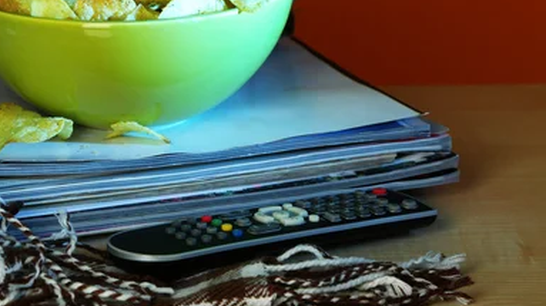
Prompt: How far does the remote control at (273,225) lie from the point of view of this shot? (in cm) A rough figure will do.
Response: 100 centimetres

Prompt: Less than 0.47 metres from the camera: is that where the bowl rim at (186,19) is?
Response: Nope

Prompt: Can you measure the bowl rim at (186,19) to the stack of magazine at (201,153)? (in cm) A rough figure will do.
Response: 8 centimetres

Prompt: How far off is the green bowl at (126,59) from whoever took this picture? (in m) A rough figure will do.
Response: 1.03 metres

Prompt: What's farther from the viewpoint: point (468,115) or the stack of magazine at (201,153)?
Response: Point (468,115)

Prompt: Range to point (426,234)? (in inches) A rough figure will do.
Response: 41 inches

